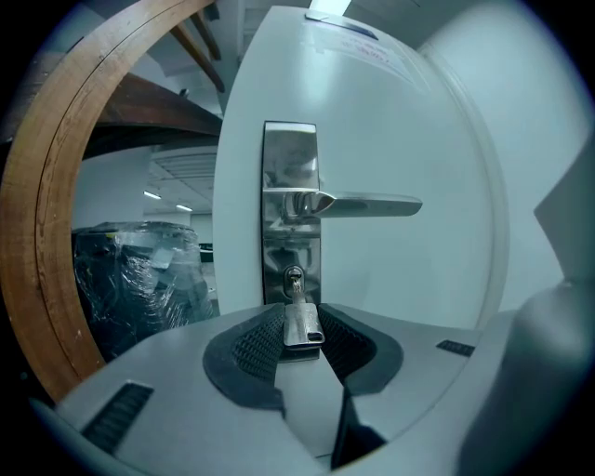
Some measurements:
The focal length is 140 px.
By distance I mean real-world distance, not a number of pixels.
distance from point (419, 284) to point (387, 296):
7.6 cm
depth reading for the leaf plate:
no leaf plate in this image
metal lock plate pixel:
(291, 209)
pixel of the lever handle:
(358, 204)
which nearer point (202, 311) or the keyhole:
the keyhole
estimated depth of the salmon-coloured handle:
not in the image
